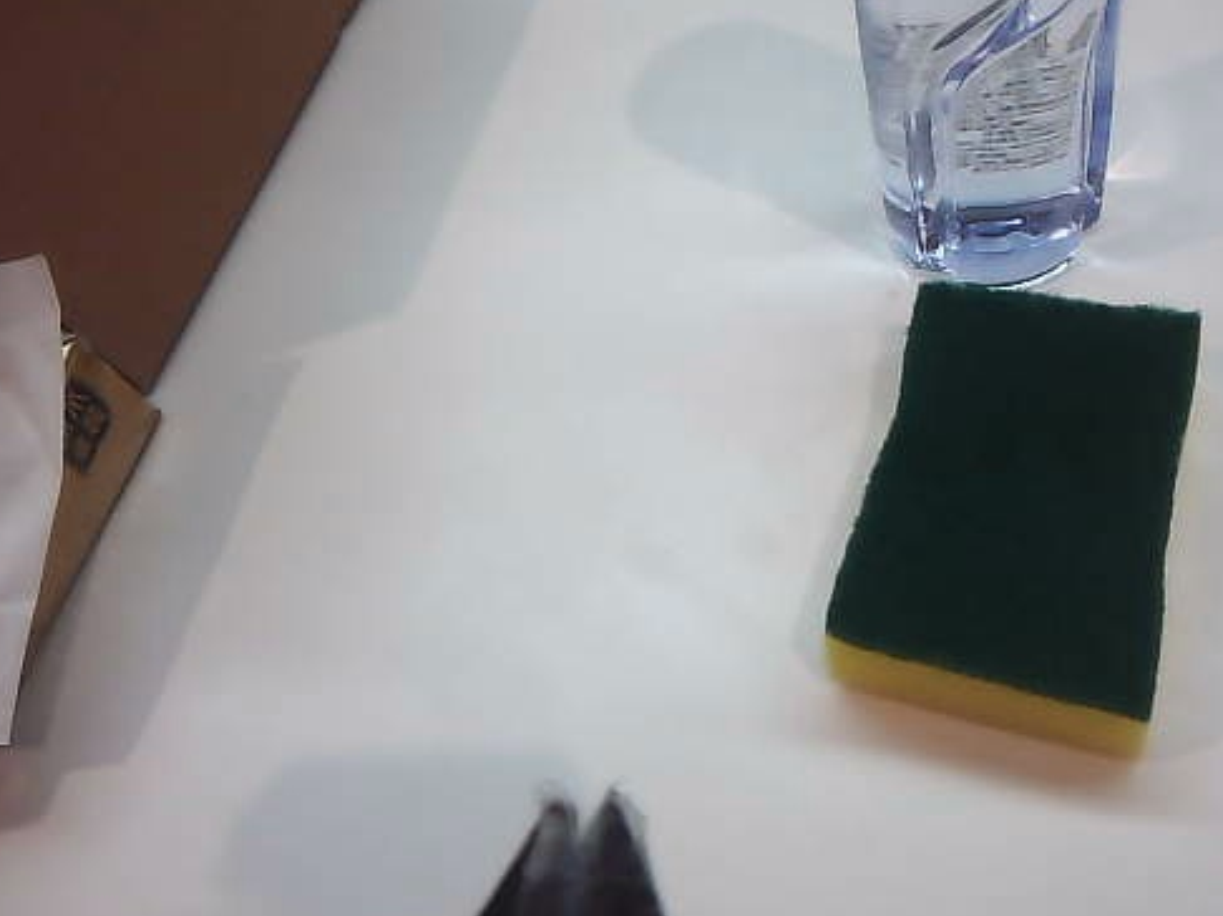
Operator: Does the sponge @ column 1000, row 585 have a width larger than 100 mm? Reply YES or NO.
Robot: NO
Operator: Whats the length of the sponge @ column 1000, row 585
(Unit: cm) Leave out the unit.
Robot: 10.4
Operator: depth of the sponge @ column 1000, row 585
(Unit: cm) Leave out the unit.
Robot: 25.2
